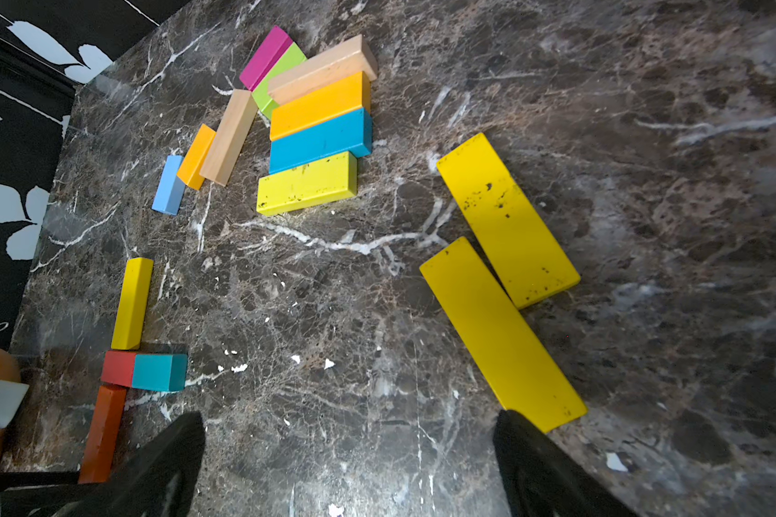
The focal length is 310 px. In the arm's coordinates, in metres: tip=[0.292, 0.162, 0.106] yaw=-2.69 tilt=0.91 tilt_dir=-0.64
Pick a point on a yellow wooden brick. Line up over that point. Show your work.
Yellow wooden brick: at (344, 96)
Going straight down, the gripper lands at: (434, 394)
Offset right in the picture ≈ -0.046 m
Offset up in the picture ≈ 0.194 m
Picture right, in the arm's axes = (cos(yaw), sin(yaw)) = (cos(-2.69), sin(-2.69)) = (-0.900, -0.436)
Picture up, in the arm's axes = (-sin(yaw), cos(yaw)) = (0.436, -0.900)
Move = offset right × picture right + offset up × picture up = -0.046 × (-0.900, -0.436) + 0.194 × (0.436, -0.900) = (0.126, -0.155) m
New position = tip + move = (0.292, 0.162) + (0.126, -0.155) = (0.418, 0.007) m
Distance to move = √(0.126² + (-0.155)²) = 0.200 m
Lined up before moving (within 0.02 m)? 0.200 ≥ 0.02, so no
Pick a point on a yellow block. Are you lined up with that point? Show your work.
Yellow block: at (525, 377)
Going straight down, the gripper lands at: (434, 394)
Offset right in the picture ≈ 0.047 m
Offset up in the picture ≈ 0.010 m
Picture right, in the arm's axes = (cos(yaw), sin(yaw)) = (cos(-2.69), sin(-2.69)) = (-0.900, -0.436)
Picture up, in the arm's axes = (-sin(yaw), cos(yaw)) = (0.436, -0.900)
Move = offset right × picture right + offset up × picture up = 0.047 × (-0.900, -0.436) + 0.010 × (0.436, -0.900) = (-0.038, -0.029) m
New position = tip + move = (0.292, 0.162) + (-0.038, -0.029) = (0.254, 0.133) m
Distance to move = √((-0.038)² + (-0.029)²) = 0.048 m
Lined up (within 0.02 m)? 0.048 ≥ 0.02, so no
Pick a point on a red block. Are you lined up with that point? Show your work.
Red block: at (117, 374)
Going straight down, the gripper lands at: (434, 394)
Offset right in the picture ≈ -0.312 m
Offset up in the picture ≈ 0.000 m
Picture right, in the arm's axes = (cos(yaw), sin(yaw)) = (cos(-2.69), sin(-2.69)) = (-0.900, -0.436)
Picture up, in the arm's axes = (-sin(yaw), cos(yaw)) = (0.436, -0.900)
Move = offset right × picture right + offset up × picture up = -0.312 × (-0.900, -0.436) + 0.000 × (0.436, -0.900) = (0.281, 0.136) m
New position = tip + move = (0.292, 0.162) + (0.281, 0.136) = (0.573, 0.298) m
Distance to move = √(0.281² + 0.136²) = 0.312 m
Lined up (within 0.02 m)? 0.312 ≥ 0.02, so no
